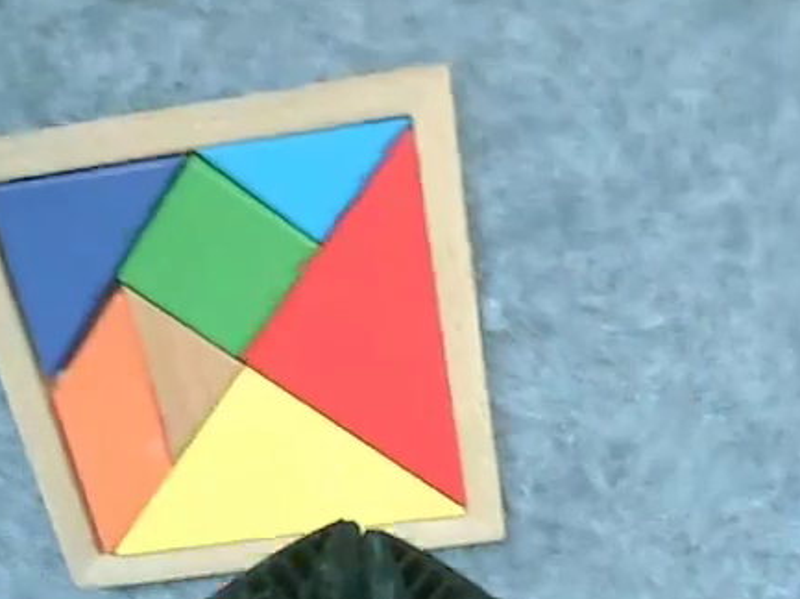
[request] Suppose the arm on whichever side of the frame is closer handles the tan triangle at 185,372. Is that the left-side arm?
[reply] yes
[request] Which way in the image should the red triangle at 366,326 be dragged so it ends up nearer the tan triangle at 185,372, right or left?
[reply] left
[request] If a horizontal line swept up the image from its bottom edge, which would it touch first, the green square or the yellow triangle at 266,474?
[reply] the yellow triangle
[request] Suppose a sheet of paper hides the photo's right half. Would most of the yellow triangle at 266,474 be hidden?
[reply] no
[request] Slicing the image top to bottom at a point between the green square and the red triangle at 366,326, would the green square be in the right or left half?
[reply] left
